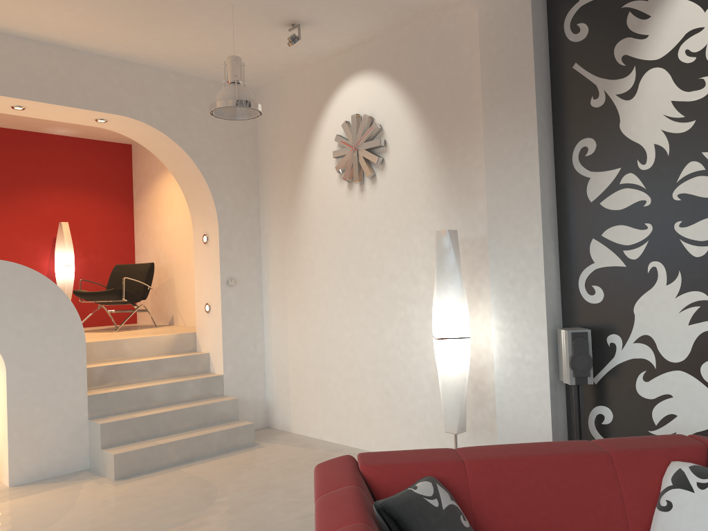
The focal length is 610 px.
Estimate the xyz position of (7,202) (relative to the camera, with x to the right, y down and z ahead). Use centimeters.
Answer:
(-421, -77, 745)

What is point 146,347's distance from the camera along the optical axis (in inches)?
235

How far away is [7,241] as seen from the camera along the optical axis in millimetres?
7429

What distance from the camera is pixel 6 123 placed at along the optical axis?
23.9 feet

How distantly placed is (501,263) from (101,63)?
3.81 meters

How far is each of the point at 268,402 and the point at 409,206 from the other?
2.69 metres

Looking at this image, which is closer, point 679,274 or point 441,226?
point 679,274

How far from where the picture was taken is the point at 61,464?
492 centimetres

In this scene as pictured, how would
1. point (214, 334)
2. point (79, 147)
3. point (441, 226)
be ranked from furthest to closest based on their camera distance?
point (79, 147)
point (214, 334)
point (441, 226)

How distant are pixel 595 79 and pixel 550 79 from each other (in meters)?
0.31

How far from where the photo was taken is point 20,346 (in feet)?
15.6

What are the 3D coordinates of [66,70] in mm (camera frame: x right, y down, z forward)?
(-2392, -1622, 5092)

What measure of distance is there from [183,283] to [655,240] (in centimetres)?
556

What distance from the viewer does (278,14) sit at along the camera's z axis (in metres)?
4.65

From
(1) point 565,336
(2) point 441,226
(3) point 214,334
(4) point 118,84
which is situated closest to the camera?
(1) point 565,336

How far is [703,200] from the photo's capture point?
3.37 meters

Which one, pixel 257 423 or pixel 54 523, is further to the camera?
pixel 257 423

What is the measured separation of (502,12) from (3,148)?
625cm

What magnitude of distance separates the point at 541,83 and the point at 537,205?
796 mm

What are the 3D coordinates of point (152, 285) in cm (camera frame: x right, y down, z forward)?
(-268, 26, 816)

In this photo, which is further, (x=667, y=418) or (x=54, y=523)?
(x=54, y=523)

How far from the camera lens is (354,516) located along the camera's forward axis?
197 cm

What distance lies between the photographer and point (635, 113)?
143 inches
